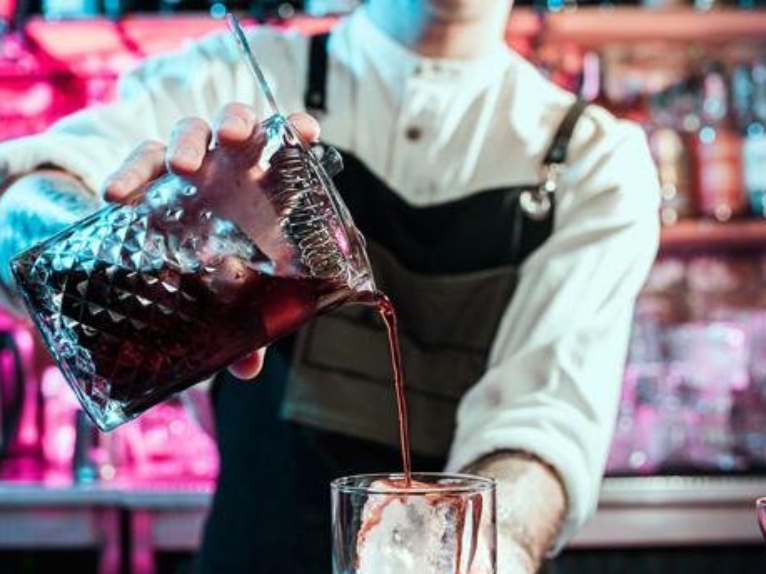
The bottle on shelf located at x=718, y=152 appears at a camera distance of 3.074m.
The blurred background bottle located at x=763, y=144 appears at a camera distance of 3.036m.
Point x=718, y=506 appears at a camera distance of 2.725m.
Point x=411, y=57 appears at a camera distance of 2.010m.
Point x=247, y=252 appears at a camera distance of 1.300m.
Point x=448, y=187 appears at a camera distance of 2.014m.
